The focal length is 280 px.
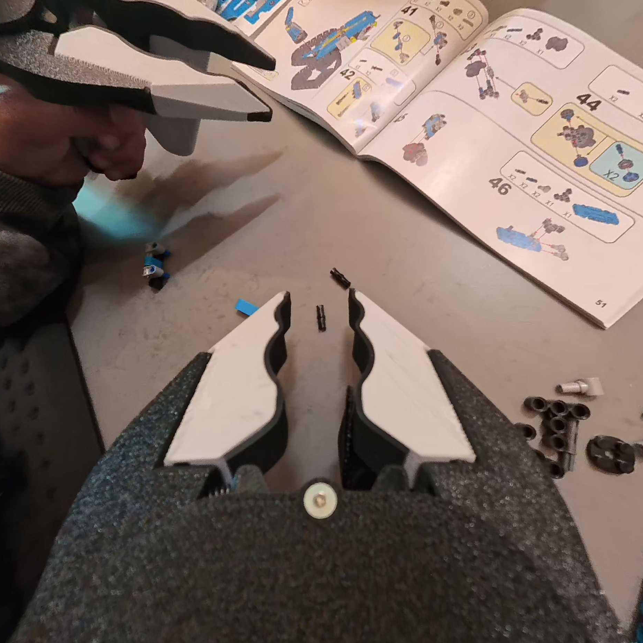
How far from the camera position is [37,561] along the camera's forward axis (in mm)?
186

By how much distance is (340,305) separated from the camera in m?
0.18

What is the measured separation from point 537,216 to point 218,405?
0.622 ft

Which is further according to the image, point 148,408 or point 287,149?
point 287,149

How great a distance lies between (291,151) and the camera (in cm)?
22.9

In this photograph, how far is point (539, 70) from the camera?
0.17 m

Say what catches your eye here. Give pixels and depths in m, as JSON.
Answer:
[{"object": "short black pin", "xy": [321, 318], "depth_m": 0.183}]

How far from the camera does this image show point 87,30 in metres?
0.14

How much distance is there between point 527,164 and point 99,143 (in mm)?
276

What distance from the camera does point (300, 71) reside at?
0.769ft

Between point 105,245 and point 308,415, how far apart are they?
25.9cm

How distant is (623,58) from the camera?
0.517ft

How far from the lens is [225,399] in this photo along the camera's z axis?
77 mm

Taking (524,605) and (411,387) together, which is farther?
(411,387)

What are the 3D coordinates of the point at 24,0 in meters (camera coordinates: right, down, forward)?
(-0.136, -0.146, 0.129)

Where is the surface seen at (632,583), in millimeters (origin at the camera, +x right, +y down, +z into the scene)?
(130, 110, 116)

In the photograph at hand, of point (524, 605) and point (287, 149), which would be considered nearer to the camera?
point (524, 605)

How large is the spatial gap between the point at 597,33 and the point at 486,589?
0.30 metres
